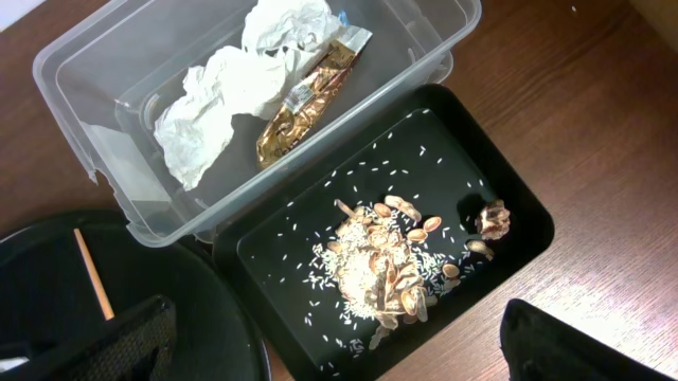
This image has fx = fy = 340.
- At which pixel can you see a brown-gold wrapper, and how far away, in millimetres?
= (302,101), 338mm
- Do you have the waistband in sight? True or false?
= False.
